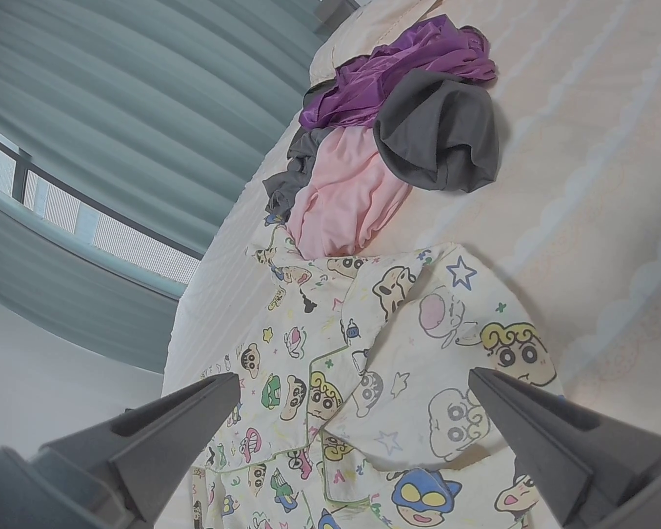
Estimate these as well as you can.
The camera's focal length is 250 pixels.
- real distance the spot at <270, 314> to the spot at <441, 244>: 292 mm
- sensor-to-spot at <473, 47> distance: 245 mm
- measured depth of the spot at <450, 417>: 145 mm
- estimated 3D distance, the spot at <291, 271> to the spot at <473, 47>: 404 mm
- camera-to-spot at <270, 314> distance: 403 mm
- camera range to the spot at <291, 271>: 317 mm
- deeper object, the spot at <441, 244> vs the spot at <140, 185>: the spot at <140, 185>
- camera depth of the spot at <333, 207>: 284 mm
